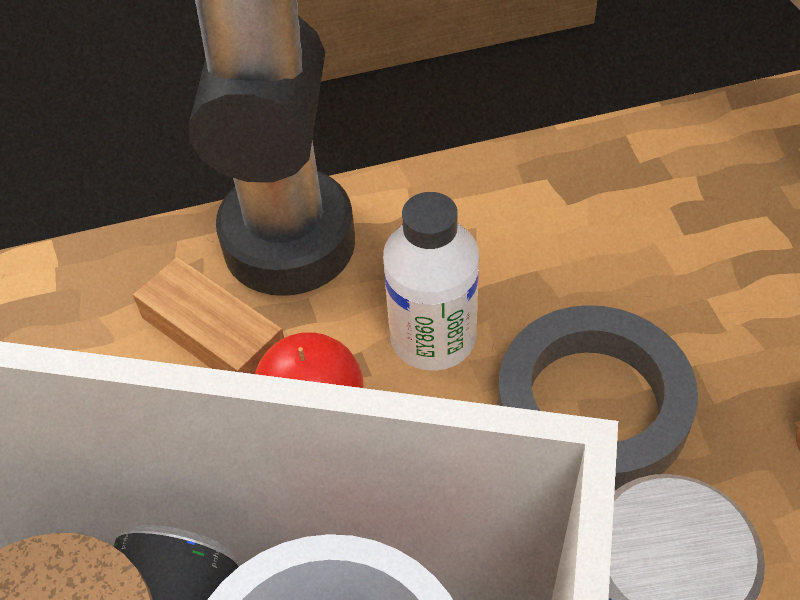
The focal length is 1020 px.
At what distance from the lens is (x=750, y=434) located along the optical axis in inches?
23.31

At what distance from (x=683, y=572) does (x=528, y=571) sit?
65mm

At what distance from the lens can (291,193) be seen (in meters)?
0.615

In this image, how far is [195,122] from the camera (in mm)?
552

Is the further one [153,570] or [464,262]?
[464,262]

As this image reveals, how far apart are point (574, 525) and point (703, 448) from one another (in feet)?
0.854

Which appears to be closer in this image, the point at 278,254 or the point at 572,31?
the point at 278,254

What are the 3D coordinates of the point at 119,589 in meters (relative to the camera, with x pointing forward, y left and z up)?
(0.394, 0.108, -0.112)

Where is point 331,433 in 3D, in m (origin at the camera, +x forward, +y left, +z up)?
(0.373, 0.025, -0.049)

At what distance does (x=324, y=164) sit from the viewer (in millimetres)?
1775

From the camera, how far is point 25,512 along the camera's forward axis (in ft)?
1.615

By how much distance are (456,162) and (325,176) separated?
105mm

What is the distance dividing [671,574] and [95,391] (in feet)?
0.812

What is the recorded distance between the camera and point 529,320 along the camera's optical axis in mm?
646

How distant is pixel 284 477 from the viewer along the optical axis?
0.410m

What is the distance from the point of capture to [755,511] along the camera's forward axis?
1.849 ft

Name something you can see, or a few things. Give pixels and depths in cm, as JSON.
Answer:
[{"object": "bottle", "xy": [431, 284], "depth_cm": 56.1}]

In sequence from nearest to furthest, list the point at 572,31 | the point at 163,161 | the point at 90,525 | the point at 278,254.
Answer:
1. the point at 90,525
2. the point at 278,254
3. the point at 163,161
4. the point at 572,31
